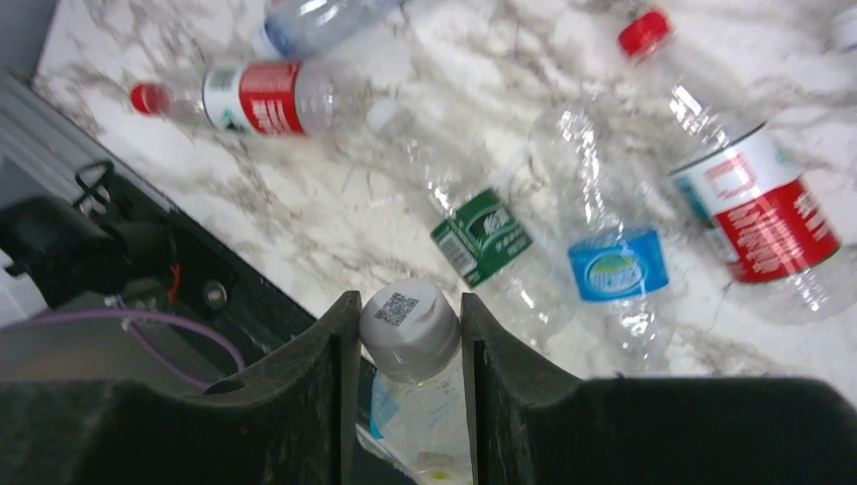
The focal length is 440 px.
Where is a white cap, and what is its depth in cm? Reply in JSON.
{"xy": [408, 318], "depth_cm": 13.2}
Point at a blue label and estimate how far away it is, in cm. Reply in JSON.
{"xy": [616, 263], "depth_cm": 30.0}
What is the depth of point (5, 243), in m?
0.332
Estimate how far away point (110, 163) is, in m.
0.482
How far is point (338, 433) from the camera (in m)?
0.097
